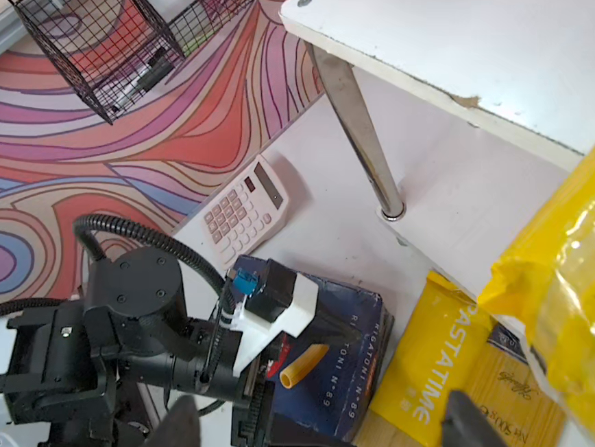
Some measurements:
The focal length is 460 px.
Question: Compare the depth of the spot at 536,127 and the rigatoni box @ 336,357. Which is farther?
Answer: the rigatoni box @ 336,357

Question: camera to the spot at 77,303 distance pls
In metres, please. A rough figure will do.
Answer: about 0.41 metres

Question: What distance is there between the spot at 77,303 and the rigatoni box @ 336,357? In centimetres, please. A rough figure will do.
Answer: about 25 centimetres

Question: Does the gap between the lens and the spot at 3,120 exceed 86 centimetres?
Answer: nope

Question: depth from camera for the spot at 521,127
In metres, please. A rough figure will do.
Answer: about 0.21 metres

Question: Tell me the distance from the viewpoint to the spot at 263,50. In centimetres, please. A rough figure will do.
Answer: about 77 centimetres

